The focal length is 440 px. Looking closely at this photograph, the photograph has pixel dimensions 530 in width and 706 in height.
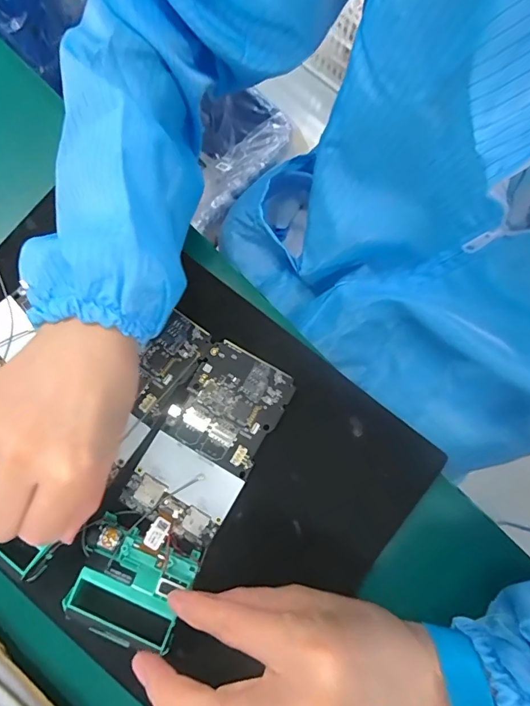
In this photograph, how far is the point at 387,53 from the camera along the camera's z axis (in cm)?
23.5

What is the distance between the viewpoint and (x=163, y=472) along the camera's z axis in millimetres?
286

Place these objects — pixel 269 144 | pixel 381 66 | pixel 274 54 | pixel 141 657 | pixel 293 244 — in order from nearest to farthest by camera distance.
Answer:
pixel 141 657 < pixel 381 66 < pixel 274 54 < pixel 293 244 < pixel 269 144

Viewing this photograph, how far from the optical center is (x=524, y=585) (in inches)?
10.53

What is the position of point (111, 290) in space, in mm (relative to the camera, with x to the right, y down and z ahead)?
(-79, -30, 212)

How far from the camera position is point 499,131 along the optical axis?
180 mm

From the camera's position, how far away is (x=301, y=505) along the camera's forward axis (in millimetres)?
297

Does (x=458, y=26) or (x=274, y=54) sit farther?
(x=274, y=54)

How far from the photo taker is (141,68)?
247 millimetres

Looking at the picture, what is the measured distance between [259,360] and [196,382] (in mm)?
47

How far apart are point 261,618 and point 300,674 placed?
1.09 inches

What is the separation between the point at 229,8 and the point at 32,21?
0.513 meters

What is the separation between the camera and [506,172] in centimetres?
17.5

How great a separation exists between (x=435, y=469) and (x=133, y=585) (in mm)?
210

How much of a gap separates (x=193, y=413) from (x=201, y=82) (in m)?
0.212

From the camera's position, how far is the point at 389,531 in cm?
30.2

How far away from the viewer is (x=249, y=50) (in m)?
0.268

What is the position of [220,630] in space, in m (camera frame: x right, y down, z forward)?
(-0.024, 0.138, 0.208)

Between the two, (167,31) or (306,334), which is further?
(306,334)

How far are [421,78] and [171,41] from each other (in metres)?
0.139

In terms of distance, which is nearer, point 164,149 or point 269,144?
point 164,149

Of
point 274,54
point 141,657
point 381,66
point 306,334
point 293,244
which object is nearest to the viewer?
point 141,657

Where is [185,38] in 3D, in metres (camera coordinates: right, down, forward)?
(-0.050, -0.183, 0.264)
